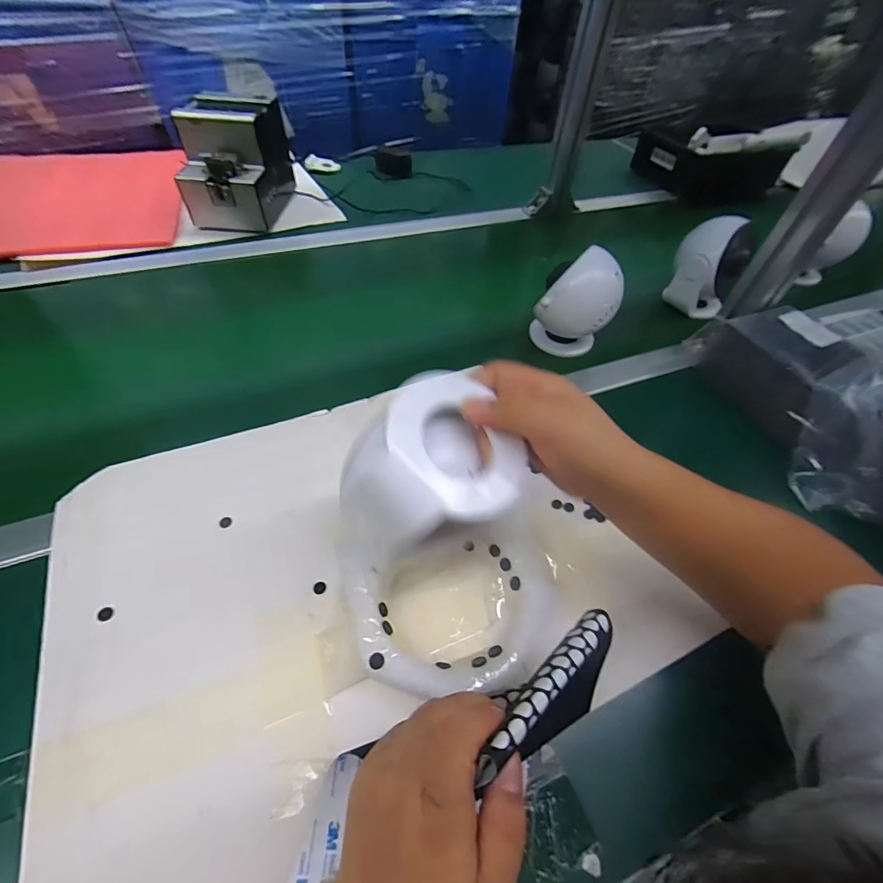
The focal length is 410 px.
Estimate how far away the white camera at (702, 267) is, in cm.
60.3
